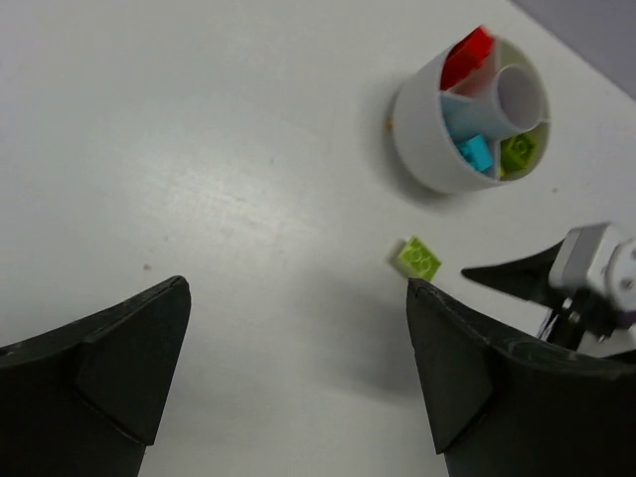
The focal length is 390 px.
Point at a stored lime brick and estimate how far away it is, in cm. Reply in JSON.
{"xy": [517, 151], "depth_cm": 40.2}
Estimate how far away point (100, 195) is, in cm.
32.8
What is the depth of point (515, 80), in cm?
37.1
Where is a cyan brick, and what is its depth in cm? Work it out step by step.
Position in the image: (474, 154)
Edges: (469, 139), (484, 173)
Size in the image = √((484 − 469)² + (173 − 139)²) = 37 px
Real size ≈ 3.6 cm
Depth = focal length × real size / size in the image = 390 × 3.6 / 37 = 37.9 cm
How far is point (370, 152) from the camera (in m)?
0.43
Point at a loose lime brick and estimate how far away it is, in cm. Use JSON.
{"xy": [418, 258], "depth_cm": 42.0}
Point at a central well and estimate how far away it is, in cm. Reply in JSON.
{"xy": [521, 94], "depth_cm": 37.6}
